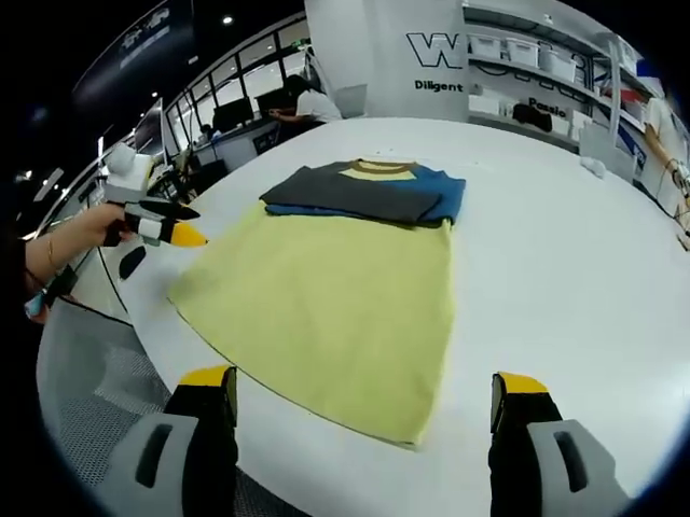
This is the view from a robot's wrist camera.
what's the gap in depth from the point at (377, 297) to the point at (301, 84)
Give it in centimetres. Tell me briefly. Around 135 cm, I think.
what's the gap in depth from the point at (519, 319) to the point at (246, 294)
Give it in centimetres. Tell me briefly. Around 7 cm, I think.
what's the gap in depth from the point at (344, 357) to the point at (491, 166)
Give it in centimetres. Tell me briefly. Around 23 cm, I think.
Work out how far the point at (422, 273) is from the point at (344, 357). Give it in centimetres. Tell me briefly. About 11 cm, straight-line.
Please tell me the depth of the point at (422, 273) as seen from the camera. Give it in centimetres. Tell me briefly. The camera is 22 cm from the point at (422, 273).
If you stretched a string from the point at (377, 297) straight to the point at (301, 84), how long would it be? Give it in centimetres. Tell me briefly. Around 228 cm, point to point.
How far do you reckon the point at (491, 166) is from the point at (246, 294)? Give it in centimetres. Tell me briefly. About 52 cm apart.
